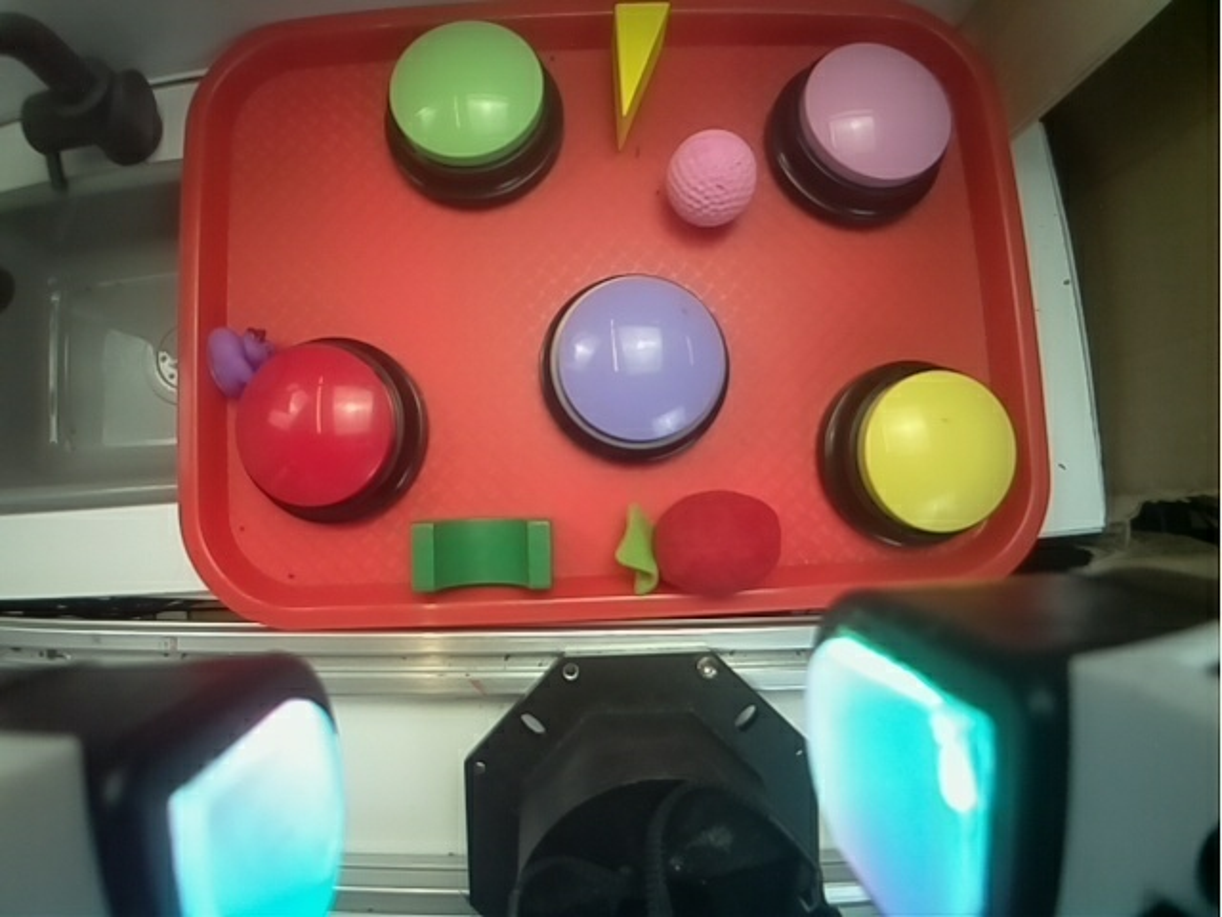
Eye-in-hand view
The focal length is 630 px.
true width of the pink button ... 7.1 centimetres
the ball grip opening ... 4.1 centimetres
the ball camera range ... 27.4 centimetres
